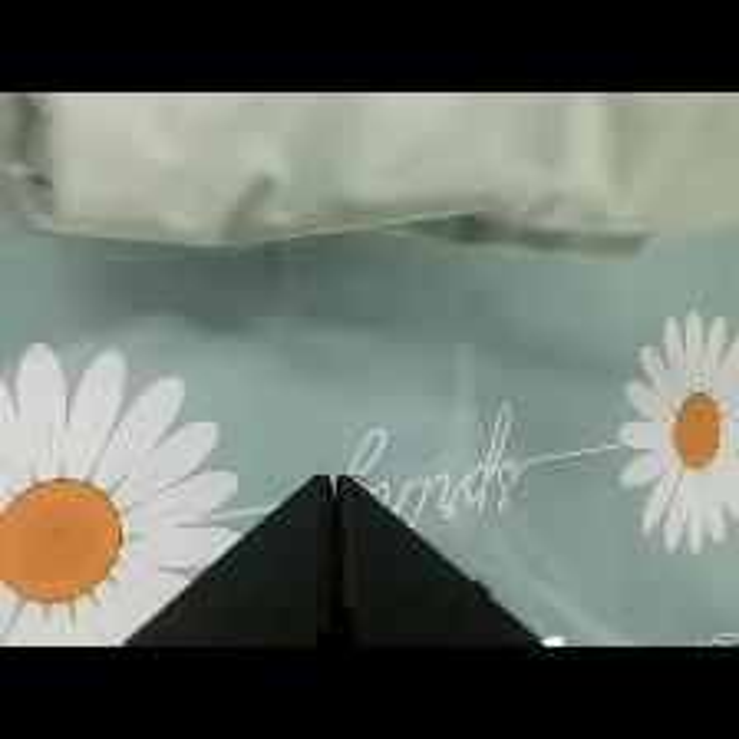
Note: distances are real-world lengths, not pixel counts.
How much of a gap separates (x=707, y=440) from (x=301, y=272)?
9.71 inches

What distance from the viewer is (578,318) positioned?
357 mm

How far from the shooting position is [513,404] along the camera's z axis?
337 millimetres

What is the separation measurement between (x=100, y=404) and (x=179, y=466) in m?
0.033

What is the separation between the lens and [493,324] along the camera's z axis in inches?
13.02

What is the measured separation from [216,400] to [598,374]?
18.7cm

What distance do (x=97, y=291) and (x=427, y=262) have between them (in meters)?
0.129

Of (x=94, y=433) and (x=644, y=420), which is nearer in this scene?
(x=94, y=433)

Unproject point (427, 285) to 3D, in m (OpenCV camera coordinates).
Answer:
(0.033, -0.038, 0.313)

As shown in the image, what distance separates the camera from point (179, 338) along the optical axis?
0.260 meters

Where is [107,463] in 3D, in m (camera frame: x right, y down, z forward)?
(-0.074, 0.026, 0.249)

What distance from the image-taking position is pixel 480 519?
32.9 cm

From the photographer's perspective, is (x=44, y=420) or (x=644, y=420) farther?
(x=644, y=420)

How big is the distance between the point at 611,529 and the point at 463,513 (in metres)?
0.092

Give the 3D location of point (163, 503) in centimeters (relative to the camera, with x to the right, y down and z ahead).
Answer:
(-5.9, 3.9, 25.8)

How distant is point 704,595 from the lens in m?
0.411

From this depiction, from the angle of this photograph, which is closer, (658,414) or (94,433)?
(94,433)

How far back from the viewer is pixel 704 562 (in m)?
0.410

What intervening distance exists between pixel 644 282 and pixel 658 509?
11.2 cm

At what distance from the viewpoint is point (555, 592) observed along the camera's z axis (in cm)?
35.4

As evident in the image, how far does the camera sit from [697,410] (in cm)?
40.2
